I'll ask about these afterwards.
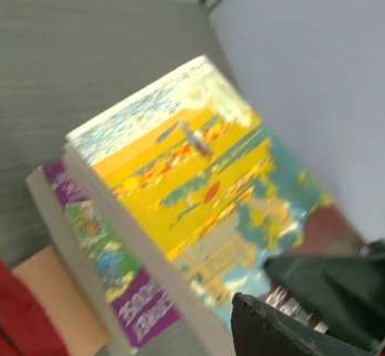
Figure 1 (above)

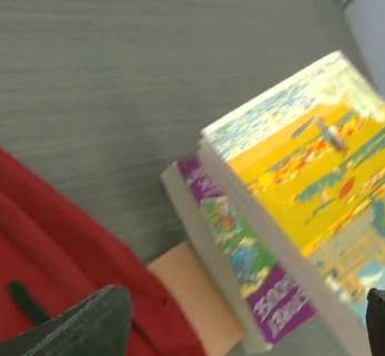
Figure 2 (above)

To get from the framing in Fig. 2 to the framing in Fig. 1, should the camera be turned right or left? right
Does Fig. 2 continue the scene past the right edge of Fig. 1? no
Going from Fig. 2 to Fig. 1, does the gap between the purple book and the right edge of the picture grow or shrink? grow
